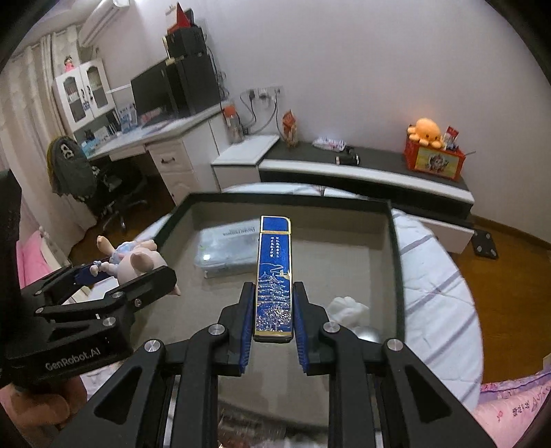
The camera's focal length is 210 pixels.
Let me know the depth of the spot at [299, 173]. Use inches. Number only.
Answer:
40.2
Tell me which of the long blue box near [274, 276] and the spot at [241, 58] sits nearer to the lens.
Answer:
long blue box near [274, 276]
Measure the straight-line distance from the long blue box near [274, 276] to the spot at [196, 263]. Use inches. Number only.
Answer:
6.2
